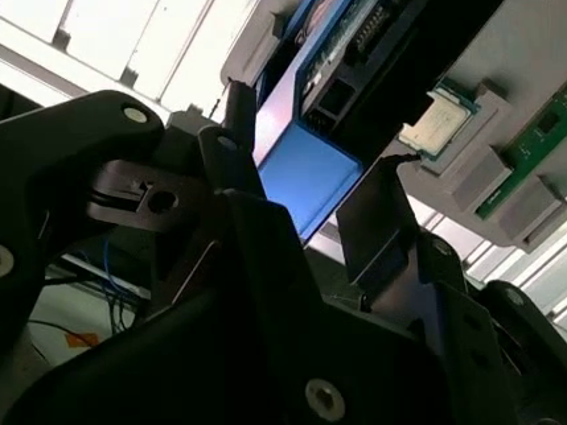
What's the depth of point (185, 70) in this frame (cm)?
27.6 cm
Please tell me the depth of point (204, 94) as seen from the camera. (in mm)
284 mm
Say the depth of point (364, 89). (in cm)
12.1 cm
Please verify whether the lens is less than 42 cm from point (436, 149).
yes
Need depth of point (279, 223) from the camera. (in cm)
9.1 cm
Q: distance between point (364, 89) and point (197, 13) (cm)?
16.9 cm
